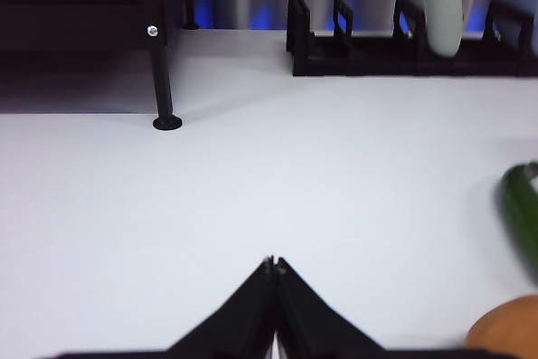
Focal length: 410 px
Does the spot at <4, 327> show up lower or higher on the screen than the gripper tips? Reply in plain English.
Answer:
In the photo, the spot at <4, 327> appears lower than the gripper tips.
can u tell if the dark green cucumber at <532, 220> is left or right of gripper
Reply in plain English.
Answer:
With the gripper as reference, the dark green cucumber at <532, 220> sits to the right.
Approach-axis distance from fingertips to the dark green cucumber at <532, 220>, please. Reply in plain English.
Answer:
Depth-wise, along the approach, the dark green cucumber at <532, 220> lies in front of the fingers by 0.135 meters.
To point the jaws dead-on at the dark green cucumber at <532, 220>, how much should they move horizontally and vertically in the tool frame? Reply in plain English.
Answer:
In the gripper's frame, pointing the fingers straight at the dark green cucumber at <532, 220> calls for a shift of 0.171 meters right and 0.044 meters down.
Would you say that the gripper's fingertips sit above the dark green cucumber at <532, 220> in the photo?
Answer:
No.
